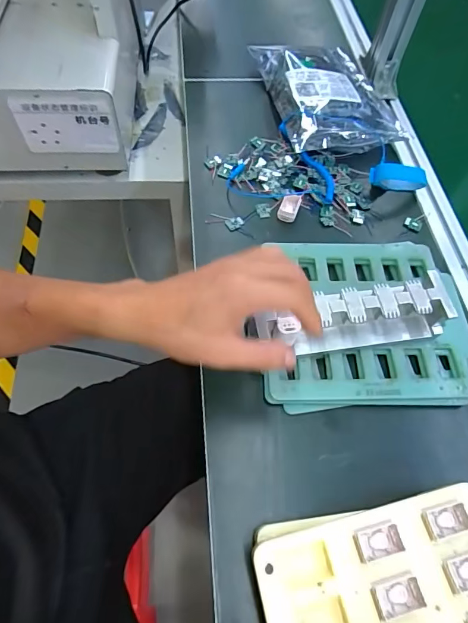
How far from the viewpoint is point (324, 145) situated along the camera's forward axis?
20.35 inches

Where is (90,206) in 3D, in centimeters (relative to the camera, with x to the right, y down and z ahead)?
(-47.9, -35.1, 132.4)

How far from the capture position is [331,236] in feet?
1.59

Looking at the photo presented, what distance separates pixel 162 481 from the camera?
0.50m

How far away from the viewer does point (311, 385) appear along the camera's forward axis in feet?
1.26

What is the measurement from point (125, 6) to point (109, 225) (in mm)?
795

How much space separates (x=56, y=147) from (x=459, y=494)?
0.61 meters

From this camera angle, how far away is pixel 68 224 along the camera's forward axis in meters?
1.37

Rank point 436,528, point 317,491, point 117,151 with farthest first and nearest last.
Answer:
point 117,151 → point 317,491 → point 436,528

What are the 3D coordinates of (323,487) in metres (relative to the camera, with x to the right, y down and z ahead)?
(0.078, 0.151, 0.352)

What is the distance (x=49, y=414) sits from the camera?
48.8 centimetres

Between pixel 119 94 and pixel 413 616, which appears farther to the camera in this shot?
pixel 119 94

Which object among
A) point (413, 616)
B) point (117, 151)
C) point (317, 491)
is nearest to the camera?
point (413, 616)

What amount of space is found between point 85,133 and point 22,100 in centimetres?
7.9

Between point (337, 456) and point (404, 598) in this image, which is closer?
point (404, 598)

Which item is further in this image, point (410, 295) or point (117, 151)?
point (117, 151)

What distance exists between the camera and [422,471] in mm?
363

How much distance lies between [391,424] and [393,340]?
0.08 meters

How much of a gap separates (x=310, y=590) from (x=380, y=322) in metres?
0.24

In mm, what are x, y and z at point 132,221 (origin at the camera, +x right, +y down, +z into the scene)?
(-344, -310, 1354)

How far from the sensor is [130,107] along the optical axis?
682 mm

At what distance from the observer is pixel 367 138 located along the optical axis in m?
0.52

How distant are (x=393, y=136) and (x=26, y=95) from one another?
0.48 metres
